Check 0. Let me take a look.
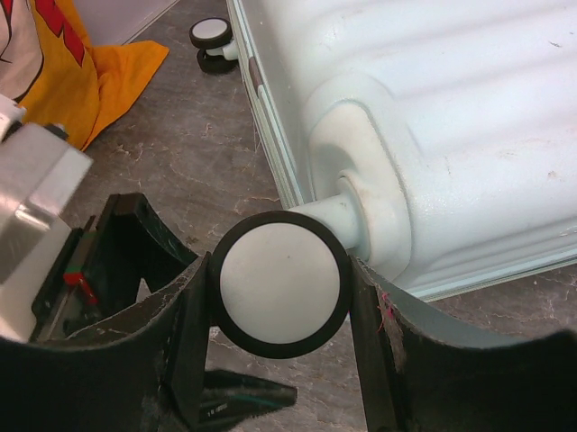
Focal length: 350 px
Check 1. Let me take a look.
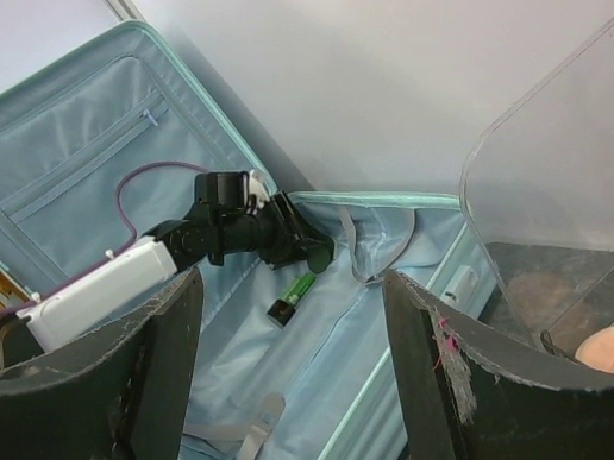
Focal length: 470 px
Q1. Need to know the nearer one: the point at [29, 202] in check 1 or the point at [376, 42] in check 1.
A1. The point at [376, 42] in check 1

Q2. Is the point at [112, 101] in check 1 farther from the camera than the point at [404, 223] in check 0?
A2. Yes

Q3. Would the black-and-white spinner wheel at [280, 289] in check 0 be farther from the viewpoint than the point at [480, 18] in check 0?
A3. No

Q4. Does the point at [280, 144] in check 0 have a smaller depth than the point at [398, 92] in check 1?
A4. Yes

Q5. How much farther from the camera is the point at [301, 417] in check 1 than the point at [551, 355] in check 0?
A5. 0.550 meters

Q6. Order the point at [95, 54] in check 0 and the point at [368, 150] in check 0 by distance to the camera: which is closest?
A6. The point at [368, 150] in check 0

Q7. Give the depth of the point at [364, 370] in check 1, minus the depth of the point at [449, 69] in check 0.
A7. 0.433 meters

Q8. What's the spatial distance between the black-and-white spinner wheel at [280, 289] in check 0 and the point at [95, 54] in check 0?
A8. 0.498 meters

